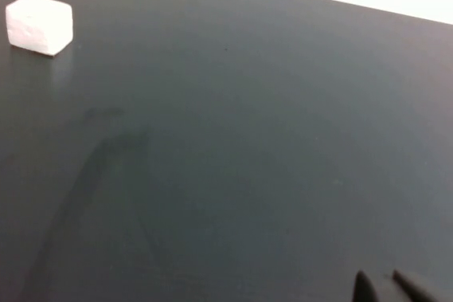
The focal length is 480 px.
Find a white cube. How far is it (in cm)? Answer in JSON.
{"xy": [40, 21], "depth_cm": 32.0}
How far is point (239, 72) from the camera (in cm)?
36.5
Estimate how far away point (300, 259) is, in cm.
23.5
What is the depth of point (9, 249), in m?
0.210
